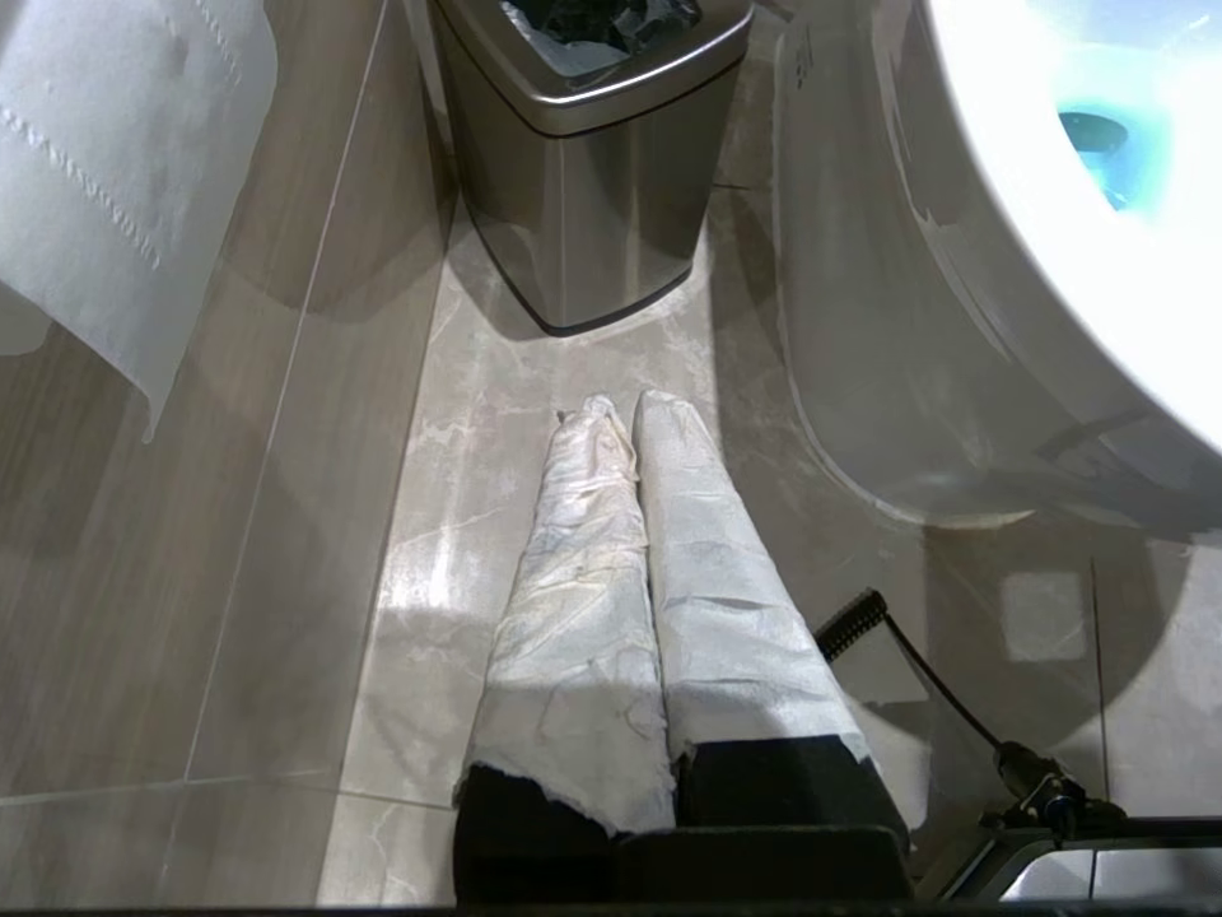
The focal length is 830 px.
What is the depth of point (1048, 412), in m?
0.369
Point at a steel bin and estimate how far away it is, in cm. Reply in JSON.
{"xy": [586, 191], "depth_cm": 60.6}
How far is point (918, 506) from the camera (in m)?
0.719
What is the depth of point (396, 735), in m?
0.692
